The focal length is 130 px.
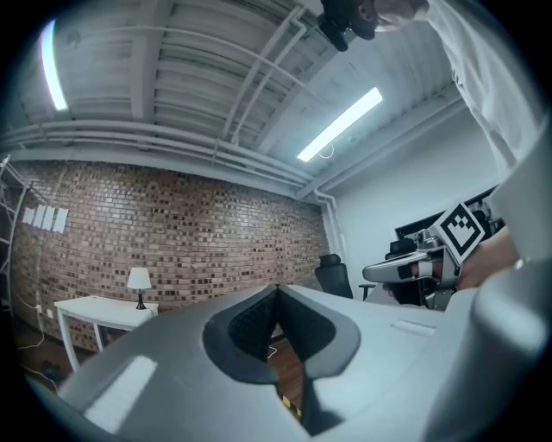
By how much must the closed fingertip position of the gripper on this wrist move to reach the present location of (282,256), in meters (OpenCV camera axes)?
(0.084, 0.530, 1.887)

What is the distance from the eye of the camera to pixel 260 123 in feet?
5.49

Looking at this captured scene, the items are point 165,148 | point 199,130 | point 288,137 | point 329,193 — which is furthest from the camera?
point 329,193

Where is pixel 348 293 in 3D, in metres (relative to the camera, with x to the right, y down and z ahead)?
(0.961, 1.002, 1.490)

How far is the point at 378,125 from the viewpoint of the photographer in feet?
5.01

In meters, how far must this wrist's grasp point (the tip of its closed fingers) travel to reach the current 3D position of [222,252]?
1.60

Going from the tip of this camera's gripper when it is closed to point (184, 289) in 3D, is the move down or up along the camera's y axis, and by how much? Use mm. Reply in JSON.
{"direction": "down", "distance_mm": 697}

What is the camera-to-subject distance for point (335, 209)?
2476 millimetres

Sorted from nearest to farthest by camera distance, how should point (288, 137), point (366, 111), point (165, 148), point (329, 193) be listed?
point (366, 111), point (165, 148), point (288, 137), point (329, 193)

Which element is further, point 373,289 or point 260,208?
point 260,208

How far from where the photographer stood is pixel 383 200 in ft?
6.27

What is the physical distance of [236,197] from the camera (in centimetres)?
190.1

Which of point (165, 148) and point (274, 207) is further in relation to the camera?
point (274, 207)

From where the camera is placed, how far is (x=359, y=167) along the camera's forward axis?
6.076 ft

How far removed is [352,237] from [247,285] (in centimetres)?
204.8

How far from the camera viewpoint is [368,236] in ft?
6.76

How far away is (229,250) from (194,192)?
2.996 ft

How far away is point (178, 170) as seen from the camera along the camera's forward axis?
1490mm

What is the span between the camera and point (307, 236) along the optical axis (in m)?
2.49

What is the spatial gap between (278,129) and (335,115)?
3.169 feet

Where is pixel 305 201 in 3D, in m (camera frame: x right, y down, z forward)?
(0.649, -0.404, 2.842)

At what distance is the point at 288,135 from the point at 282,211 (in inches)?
51.47

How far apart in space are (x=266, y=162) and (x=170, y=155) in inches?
58.00

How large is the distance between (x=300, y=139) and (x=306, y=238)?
179.4cm

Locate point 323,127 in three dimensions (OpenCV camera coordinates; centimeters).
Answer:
(74.1, -147.7, 176.4)

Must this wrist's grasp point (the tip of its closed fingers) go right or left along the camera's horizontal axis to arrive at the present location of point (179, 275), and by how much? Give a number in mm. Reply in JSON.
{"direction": "left", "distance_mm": 1049}

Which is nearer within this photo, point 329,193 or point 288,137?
point 288,137
